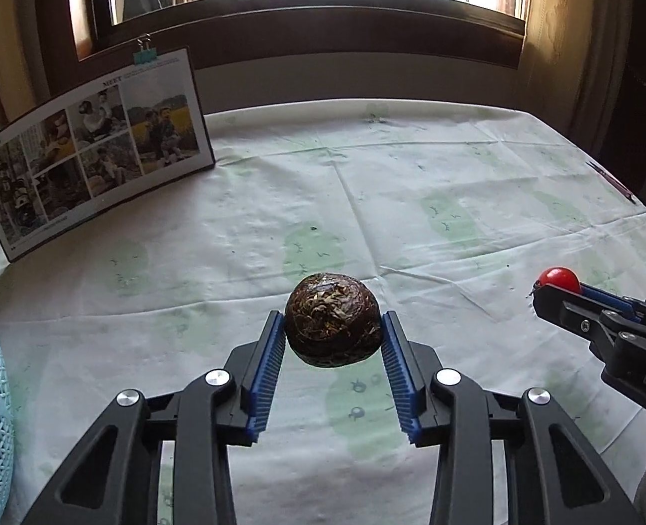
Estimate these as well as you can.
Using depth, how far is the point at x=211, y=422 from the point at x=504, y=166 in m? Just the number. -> 0.382
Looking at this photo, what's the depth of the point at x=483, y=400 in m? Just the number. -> 0.065
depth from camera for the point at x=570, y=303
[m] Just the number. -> 0.114
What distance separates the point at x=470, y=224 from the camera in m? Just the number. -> 0.240
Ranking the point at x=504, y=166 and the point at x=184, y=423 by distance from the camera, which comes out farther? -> point at x=504, y=166
